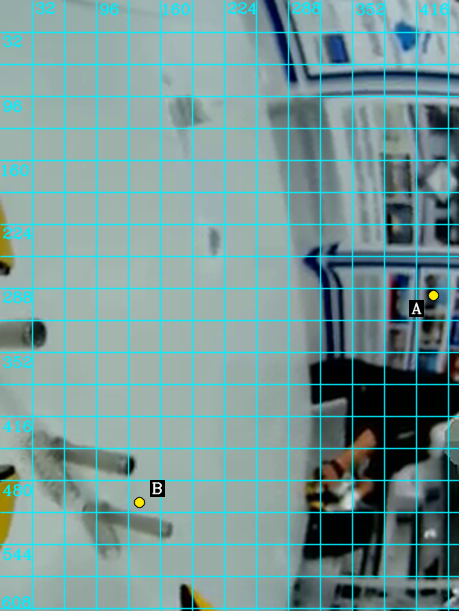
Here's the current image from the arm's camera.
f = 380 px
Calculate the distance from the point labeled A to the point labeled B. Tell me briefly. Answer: Roughly 2328 mm in a straight line.
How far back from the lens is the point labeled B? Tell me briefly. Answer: 291 mm, roughly.
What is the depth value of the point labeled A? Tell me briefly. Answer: The point labeled A sits about 2158 mm away.
